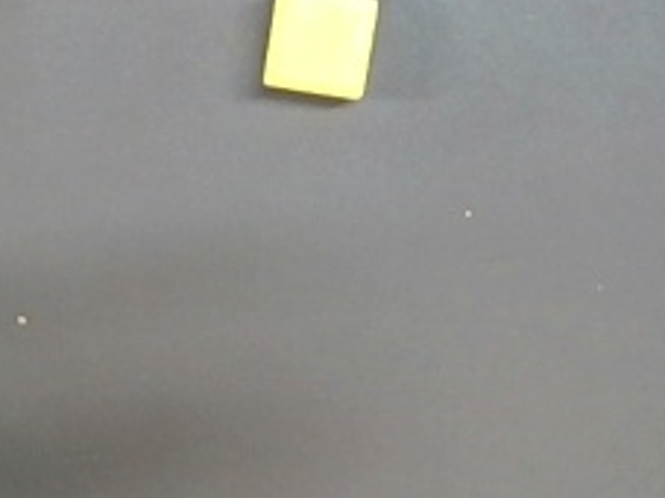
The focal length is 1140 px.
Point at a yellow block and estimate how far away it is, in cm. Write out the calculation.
Pixel: (320, 42)
Opposite edges: (265, 36), (372, 51)
Apparent size = √((372 - 265)² + (51 - 36)²) = 108 px
True size ≈ 5.1 cm
Depth = focal length × true size / apparent size = 1140 × 5.1 / 108 = 53.8 cm
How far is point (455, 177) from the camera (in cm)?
60.0
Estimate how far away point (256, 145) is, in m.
0.598
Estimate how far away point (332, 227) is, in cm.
60.4
